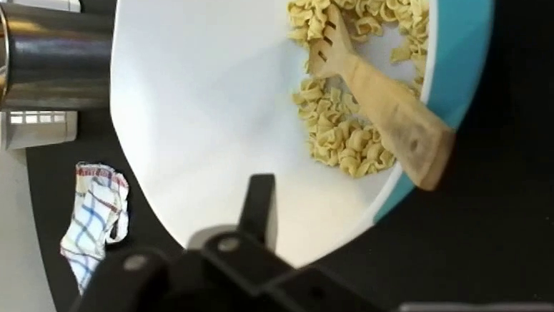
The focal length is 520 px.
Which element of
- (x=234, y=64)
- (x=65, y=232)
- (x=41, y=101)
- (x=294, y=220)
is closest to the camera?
(x=294, y=220)

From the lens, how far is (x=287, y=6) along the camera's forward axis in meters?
0.463

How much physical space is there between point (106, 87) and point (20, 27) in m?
0.123

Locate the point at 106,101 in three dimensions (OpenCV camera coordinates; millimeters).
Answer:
(-228, -74, 727)

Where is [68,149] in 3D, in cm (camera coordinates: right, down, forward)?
(-34.1, -1.1, 90.0)

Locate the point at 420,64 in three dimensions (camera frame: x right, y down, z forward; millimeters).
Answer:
(111, -70, 395)

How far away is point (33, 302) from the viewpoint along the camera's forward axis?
114.3cm

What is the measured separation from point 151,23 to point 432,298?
12.64 inches

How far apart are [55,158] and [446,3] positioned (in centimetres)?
85.0

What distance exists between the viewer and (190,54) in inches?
18.11

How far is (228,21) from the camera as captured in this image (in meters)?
0.460

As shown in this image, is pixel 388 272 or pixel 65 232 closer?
pixel 388 272

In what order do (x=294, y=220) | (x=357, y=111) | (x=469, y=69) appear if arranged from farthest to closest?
(x=357, y=111)
(x=294, y=220)
(x=469, y=69)

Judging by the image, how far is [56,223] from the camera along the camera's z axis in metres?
0.955

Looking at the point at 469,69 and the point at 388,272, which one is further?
the point at 388,272

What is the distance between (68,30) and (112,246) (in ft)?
1.040

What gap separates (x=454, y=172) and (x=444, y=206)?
0.093 ft

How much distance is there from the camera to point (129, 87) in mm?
452

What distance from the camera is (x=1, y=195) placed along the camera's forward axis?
1064 millimetres

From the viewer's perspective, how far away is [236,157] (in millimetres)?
459

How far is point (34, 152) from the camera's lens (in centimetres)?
100.3

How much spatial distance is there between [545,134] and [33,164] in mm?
920

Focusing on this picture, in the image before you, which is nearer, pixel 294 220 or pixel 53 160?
pixel 294 220
